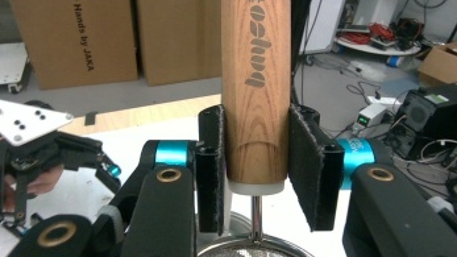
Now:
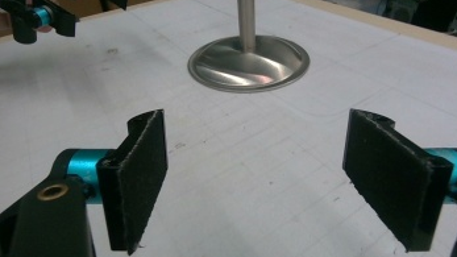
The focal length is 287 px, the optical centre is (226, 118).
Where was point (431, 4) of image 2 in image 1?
[449, 111]
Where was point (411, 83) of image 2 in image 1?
out of view
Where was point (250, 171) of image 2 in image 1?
out of view
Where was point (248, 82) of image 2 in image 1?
out of view
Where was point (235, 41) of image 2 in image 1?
hidden
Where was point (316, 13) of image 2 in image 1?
hidden
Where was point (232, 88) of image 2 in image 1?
out of view
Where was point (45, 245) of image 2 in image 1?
on the gripper
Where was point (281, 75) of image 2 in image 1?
out of view
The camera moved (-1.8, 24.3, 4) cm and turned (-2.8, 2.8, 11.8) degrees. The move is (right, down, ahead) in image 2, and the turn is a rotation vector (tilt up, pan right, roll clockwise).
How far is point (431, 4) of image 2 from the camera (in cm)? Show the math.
In image 1: (449, 111)
Lens distortion: small
Corrected for the turn = (449, 111) rotated by (2.8, -2.8, -11.8) degrees = (421, 55)
Parallax in y = 55 - 4 = 51 px
Pixels from centre = 55 - 118 = -63 px
Depth = (focal length × move down - pixels from centre × move ahead) / parallax = (287 × 24.3 - (-63) × 4) / 51 = (6974.1 - (-252)) / 51 = 7226.1 / 51 = 141.7 cm
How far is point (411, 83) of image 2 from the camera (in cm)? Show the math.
In image 1: out of view, so can't triangulate
Estimated depth ≈ 29.2 cm
